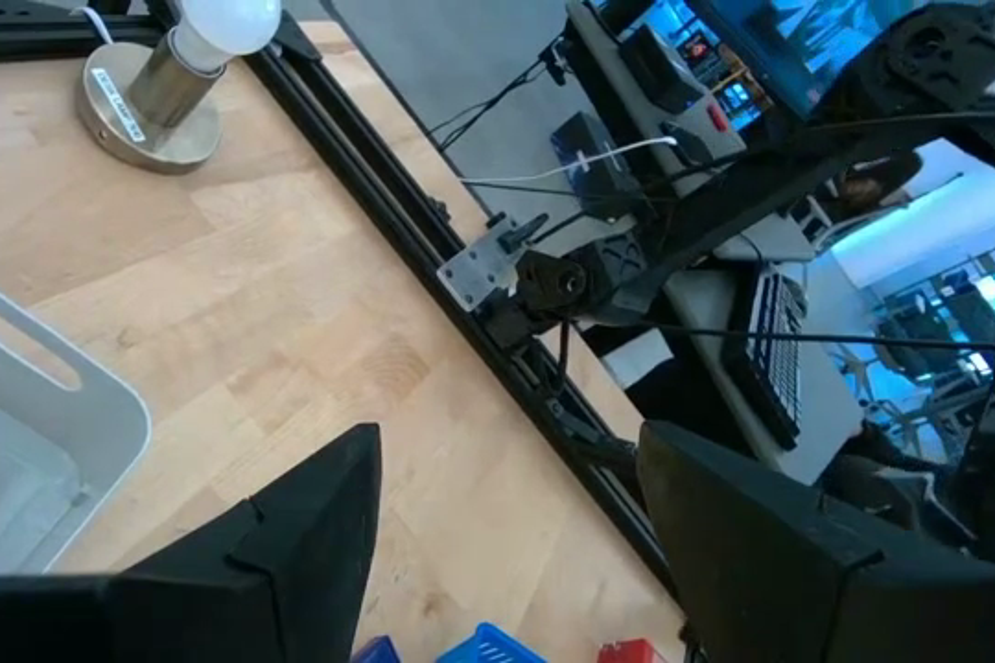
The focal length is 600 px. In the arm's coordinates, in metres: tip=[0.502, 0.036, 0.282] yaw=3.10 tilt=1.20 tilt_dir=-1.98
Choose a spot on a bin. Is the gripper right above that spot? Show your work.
Bin: pixel (24, 398)
Where the gripper would land: below the picture
Offset right in the picture ≈ -0.065 m
Offset up in the picture ≈ 0.106 m
Picture right, in the arm's axes = (cos(yaw), sin(yaw)) = (cos(3.10), sin(3.10)) = (-0.999, 0.042)
Picture up, in the arm's axes = (-sin(yaw), cos(yaw)) = (-0.042, -0.999)
Move = offset right · picture right + offset up · picture up = -0.065 · (-0.999, 0.042) + 0.106 · (-0.042, -0.999) = (0.060, -0.109) m
New position = tip + move = (0.502, 0.036) + (0.060, -0.109) = (0.562, -0.073) m
Length of the move = √(0.060² + (-0.109)²) = 0.124 m
Lined up (within 0.02 m)? 0.124 ≥ 0.02, so no
